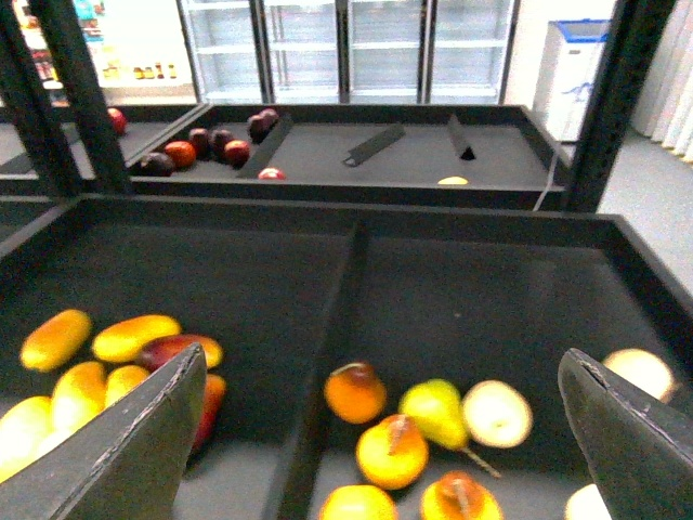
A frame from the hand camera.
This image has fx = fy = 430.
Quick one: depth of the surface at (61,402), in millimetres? 540 mm
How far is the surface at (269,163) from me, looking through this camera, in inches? 58 in
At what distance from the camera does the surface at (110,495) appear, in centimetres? 7 cm
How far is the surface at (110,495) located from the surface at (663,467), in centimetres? 9 cm
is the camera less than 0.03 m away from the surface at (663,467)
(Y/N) N
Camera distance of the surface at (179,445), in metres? 0.09 m
